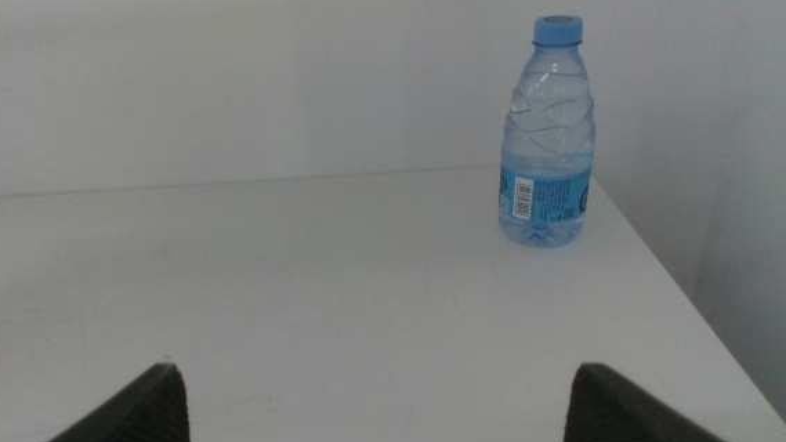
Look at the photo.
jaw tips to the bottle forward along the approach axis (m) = 0.336
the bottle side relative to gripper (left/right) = right
